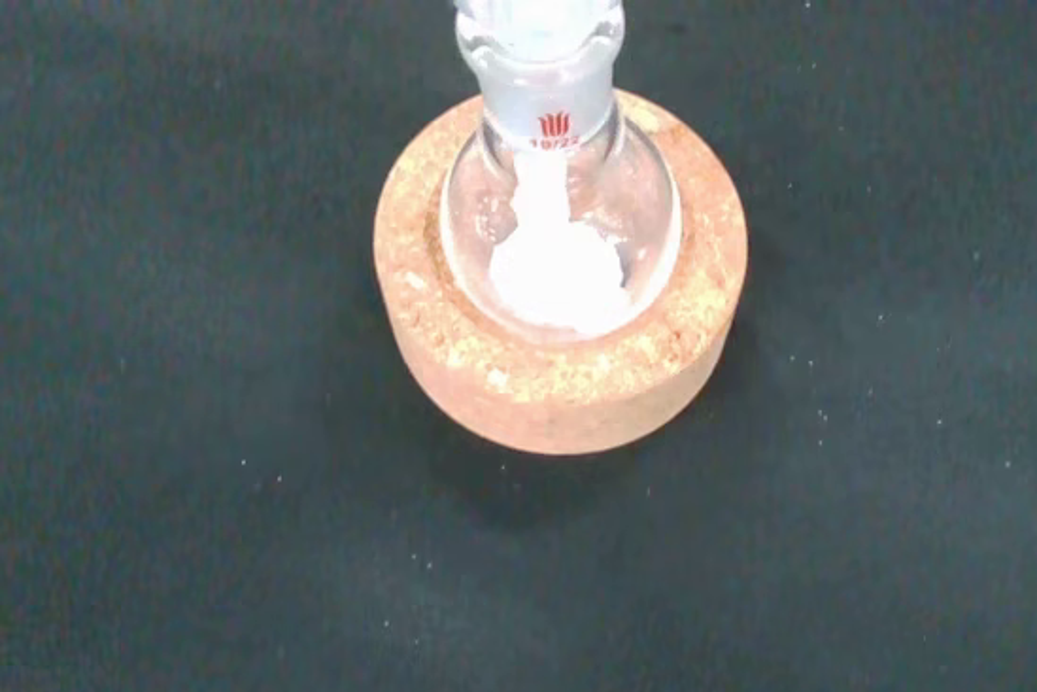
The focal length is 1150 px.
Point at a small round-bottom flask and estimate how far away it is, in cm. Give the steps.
Position in the image: (560, 203)
Endpoints: (450, 171), (667, 171)
Apparent size = 667 - 450 = 217 px
Real size ≈ 4.4 cm
Distance = focal length × real size / apparent size = 1150 × 4.4 / 217 = 23.3 cm
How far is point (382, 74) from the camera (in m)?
0.29
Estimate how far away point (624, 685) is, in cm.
24.1
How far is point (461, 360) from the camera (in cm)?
23.2
